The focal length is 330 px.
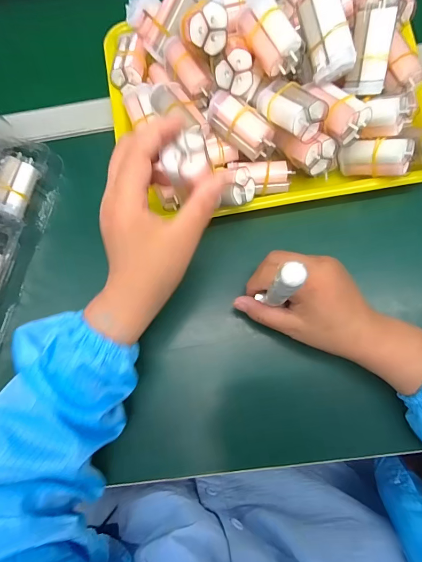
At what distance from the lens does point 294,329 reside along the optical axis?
29.4 cm

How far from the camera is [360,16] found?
0.304m

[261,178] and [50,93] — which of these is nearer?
[261,178]

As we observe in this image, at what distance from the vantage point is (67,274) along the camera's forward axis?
415 mm

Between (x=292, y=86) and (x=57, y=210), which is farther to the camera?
(x=57, y=210)

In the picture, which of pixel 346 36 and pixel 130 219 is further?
pixel 346 36

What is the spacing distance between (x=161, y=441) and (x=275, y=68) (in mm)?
381

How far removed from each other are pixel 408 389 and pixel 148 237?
26.0cm

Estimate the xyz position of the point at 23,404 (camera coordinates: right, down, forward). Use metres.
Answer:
(-0.146, 0.098, 0.249)

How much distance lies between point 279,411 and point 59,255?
0.314 meters

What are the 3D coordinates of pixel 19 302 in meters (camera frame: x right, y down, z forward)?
(-0.218, 0.027, 0.374)

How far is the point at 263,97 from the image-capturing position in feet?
1.069

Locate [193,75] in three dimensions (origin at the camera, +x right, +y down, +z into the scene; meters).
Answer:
(-0.017, -0.199, 0.340)

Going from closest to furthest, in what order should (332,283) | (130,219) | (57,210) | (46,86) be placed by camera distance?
(130,219) < (332,283) < (57,210) < (46,86)

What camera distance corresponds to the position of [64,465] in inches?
9.59

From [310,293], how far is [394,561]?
0.204m

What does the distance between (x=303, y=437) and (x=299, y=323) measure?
0.122m

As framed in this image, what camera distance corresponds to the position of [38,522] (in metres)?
0.225

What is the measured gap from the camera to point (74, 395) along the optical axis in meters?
0.252

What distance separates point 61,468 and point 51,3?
1.862m

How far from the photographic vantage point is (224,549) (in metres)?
0.238

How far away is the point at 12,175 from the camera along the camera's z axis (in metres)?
0.368

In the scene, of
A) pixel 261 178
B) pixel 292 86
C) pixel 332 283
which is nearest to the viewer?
pixel 332 283
